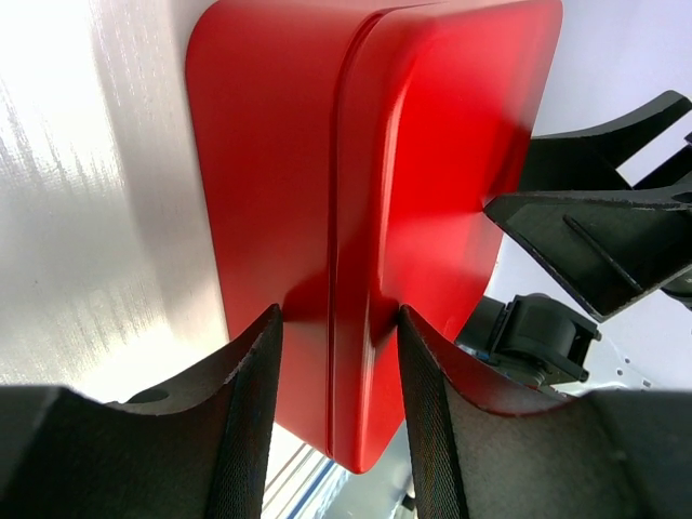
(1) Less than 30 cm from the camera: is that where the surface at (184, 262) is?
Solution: yes
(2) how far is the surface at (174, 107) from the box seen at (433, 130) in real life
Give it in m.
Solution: 0.073 m
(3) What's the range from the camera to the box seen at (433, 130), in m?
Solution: 0.114 m
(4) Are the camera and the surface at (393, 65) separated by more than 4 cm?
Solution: yes
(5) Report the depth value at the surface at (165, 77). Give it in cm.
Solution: 11.5 cm
